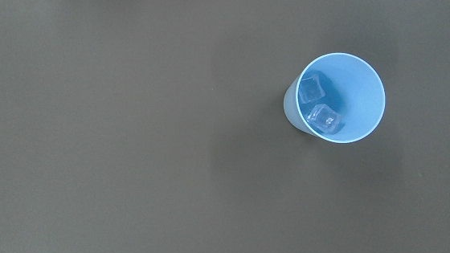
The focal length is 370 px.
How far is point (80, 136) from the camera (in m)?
0.391
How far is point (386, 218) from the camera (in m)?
0.386
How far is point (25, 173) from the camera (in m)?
0.386
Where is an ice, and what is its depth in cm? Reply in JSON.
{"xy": [322, 117], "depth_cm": 35.4}
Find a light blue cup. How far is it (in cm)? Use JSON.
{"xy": [357, 85], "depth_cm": 34.5}
